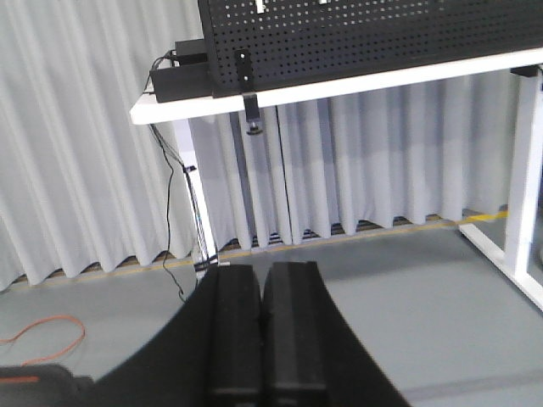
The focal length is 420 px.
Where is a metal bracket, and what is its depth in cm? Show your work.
Pixel: (242, 55)
Endpoints: (241, 50), (255, 134)
Size in pixels = sqrt((255 - 241)^2 + (134 - 50)^2) = 85 px
Physical size: about 17.8 cm
Distance = focal length * physical size / size in pixels = 420 * 17.8 / 85 = 88.0 cm
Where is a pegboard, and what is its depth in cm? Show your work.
Pixel: (302, 41)
Endpoints: (207, 47), (529, 47)
Size in pixels = 529 - 207 = 322 px
Physical size: about 70.8 cm
Distance = focal length * physical size / size in pixels = 420 * 70.8 / 322 = 92.3 cm
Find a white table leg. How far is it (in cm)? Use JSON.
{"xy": [512, 260], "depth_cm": 148.1}
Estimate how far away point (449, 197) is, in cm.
182.5
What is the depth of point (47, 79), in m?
1.536
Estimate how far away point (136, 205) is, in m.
1.745
